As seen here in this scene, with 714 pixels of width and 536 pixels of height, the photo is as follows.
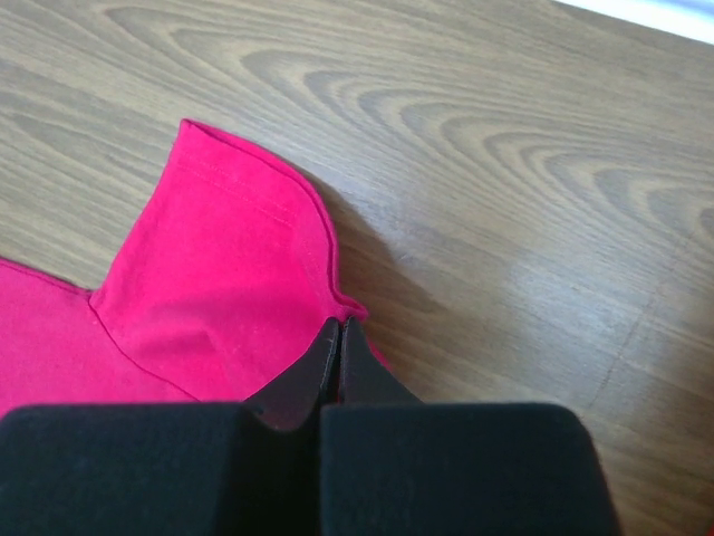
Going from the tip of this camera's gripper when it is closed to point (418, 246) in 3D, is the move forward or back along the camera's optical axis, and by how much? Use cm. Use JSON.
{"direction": "forward", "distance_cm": 5.1}

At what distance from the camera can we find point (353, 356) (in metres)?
0.106

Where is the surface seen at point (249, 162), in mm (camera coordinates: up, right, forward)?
(53, -54, 214)

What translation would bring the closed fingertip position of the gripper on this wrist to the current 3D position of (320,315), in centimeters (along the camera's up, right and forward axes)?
(-0.1, -1.2, 5.4)

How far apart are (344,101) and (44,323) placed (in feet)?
0.718

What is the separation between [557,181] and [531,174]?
0.011 m

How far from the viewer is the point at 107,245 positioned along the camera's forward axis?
245 millimetres

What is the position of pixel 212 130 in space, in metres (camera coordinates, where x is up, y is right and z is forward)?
(0.071, -0.075, 0.222)

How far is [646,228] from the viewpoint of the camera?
17.5cm

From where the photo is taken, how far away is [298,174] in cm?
20.8

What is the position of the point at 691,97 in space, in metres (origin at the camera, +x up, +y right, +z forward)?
(0.067, 0.129, 0.169)

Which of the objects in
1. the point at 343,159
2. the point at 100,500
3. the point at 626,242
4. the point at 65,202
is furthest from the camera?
the point at 65,202

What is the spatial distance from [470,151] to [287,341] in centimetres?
12.0

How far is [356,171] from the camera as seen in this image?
20.5cm

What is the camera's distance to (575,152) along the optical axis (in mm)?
181

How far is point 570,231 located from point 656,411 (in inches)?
3.21

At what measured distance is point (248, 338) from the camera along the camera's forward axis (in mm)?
213

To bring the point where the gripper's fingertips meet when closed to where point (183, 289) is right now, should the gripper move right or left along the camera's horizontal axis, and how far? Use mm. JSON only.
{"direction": "left", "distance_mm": 86}

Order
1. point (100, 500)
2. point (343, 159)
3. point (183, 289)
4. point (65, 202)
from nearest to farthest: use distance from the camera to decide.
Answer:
point (100, 500) < point (343, 159) < point (183, 289) < point (65, 202)

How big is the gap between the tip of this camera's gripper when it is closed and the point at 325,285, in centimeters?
4.5

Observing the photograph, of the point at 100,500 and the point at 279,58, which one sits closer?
the point at 100,500

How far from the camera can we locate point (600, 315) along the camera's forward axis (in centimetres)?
18.2

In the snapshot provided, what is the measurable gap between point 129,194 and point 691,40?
0.269m

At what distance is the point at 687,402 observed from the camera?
0.574 feet

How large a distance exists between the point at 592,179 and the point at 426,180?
6.9 centimetres

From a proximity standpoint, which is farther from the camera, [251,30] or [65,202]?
[65,202]
